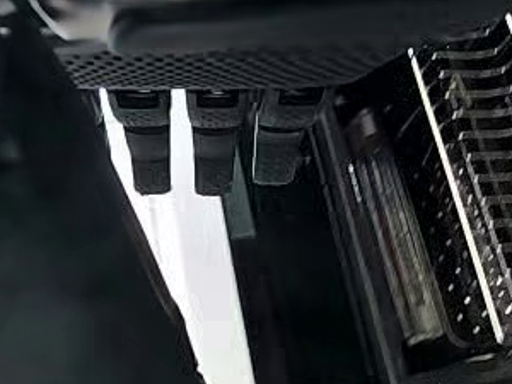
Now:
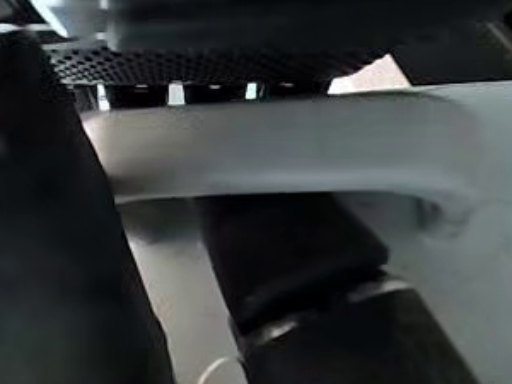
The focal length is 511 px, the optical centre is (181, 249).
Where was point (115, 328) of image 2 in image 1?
on the gripper
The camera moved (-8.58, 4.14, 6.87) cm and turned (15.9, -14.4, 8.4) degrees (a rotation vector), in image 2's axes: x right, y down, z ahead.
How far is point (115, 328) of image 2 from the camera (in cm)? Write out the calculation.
Same point in image 1: it moves with the camera, so can't triangulate
Estimated depth ≈ 6.2 cm
